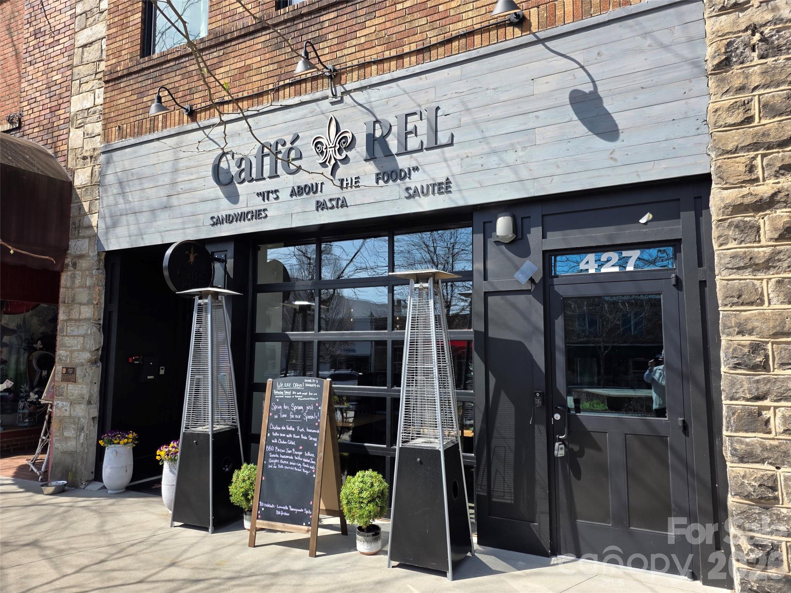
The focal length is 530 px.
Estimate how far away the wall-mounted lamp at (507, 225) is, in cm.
438.3
